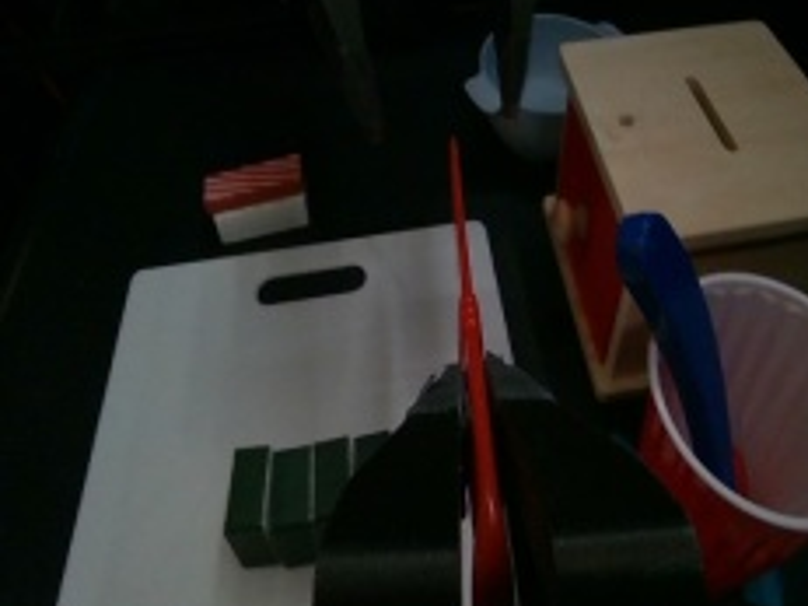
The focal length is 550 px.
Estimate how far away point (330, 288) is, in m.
0.38
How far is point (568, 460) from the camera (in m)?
0.09
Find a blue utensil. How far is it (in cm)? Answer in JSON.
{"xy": [659, 271], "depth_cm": 21.4}
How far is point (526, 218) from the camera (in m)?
0.42
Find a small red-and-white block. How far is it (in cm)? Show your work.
Location: (267, 197)
Edges: (206, 212), (301, 188)
Apparent span = sqrt((301 - 206)^2 + (212 - 188)^2) = 98 px
Physical span ≈ 6.7 cm
Distance = focal length * physical span / apparent span = 550 * 6.7 / 98 = 37.6 cm
